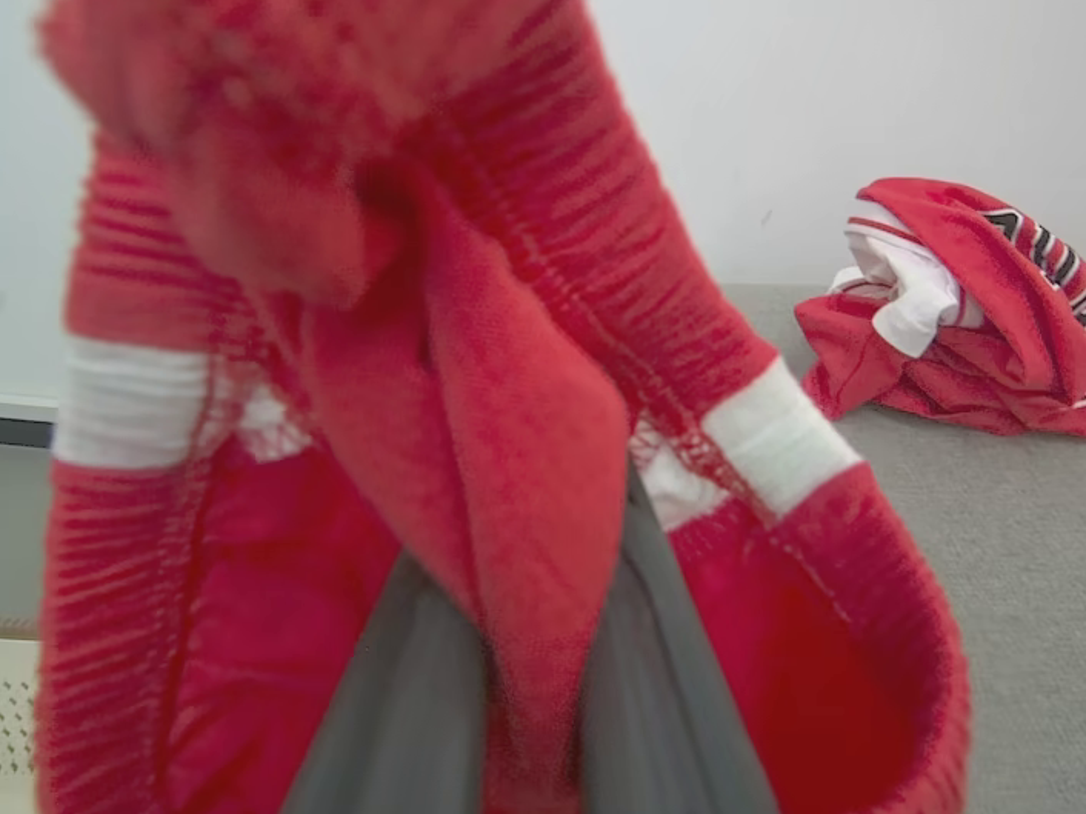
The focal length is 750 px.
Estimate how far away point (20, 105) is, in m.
0.709
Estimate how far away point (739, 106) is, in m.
0.654
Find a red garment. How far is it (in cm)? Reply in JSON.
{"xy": [1046, 357], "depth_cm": 34.0}
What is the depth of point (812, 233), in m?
0.702
